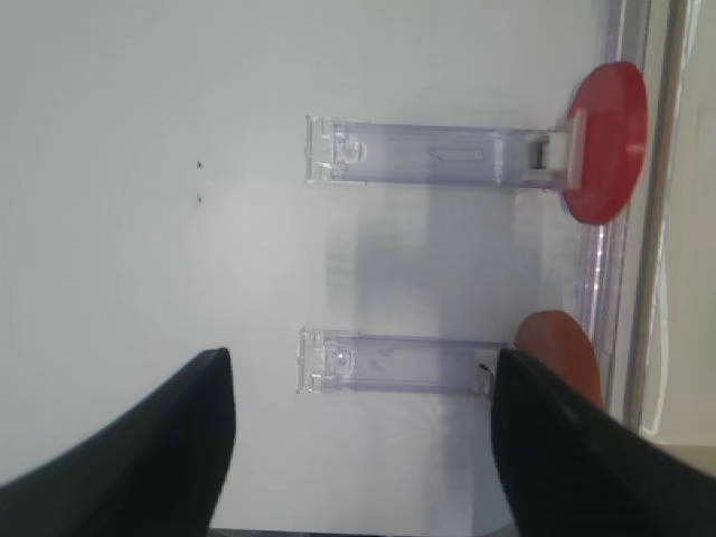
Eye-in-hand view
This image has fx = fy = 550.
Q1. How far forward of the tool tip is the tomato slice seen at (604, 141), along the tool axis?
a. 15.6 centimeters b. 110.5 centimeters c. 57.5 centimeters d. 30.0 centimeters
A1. a

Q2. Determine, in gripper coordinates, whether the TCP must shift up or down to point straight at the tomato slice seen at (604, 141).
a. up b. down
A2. a

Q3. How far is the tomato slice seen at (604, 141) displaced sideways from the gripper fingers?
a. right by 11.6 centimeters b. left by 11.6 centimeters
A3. a

